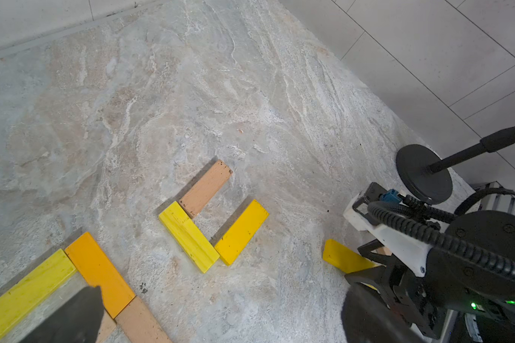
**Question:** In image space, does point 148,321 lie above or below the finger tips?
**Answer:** below

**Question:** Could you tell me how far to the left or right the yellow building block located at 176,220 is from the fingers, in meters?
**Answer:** 0.059 metres left

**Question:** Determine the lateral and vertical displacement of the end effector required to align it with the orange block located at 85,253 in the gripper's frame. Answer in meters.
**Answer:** 0.152 metres left, 0.136 metres down

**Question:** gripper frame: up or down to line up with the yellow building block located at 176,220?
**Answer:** down

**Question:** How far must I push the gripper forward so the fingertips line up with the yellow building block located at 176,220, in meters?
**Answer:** 0.191 metres

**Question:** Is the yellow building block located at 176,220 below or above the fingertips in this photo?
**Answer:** above

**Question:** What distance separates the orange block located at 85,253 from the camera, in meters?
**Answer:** 0.283 metres

